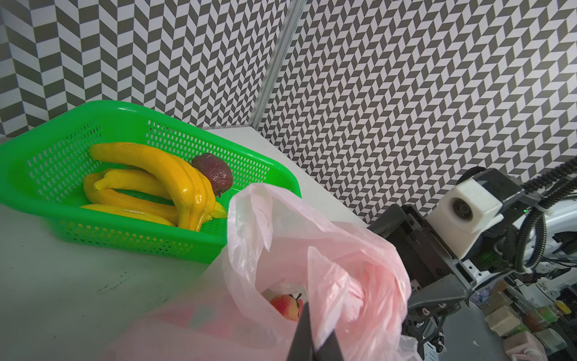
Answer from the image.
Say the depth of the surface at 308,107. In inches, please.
The surface at 308,107 has a depth from the camera of 29.6 in.
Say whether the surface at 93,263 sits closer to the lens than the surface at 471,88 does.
Yes.
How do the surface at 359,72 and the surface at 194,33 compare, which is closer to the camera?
Depth-wise, of the surface at 359,72 and the surface at 194,33, the nearer is the surface at 194,33.
